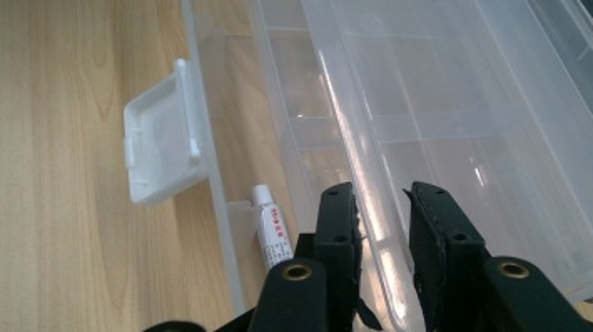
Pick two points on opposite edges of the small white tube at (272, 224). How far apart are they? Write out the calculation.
Actual span: about 1.8 cm
Endpoints: (257, 229), (283, 222)
Span in the image = sqrt((283 - 257)^2 + (229 - 222)^2) = 27 px
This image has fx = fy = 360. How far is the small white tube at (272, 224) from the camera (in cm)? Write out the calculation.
Distance = focal length * actual span / span in the image = 360 * 1.8 / 27 = 24.0 cm
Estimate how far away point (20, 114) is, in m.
0.25
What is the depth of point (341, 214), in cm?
8.9
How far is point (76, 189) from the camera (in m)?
0.24
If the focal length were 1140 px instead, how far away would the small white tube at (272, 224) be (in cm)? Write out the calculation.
Distance = focal length * actual span / span in the image = 1140 * 1.8 / 27 = 76.0 cm
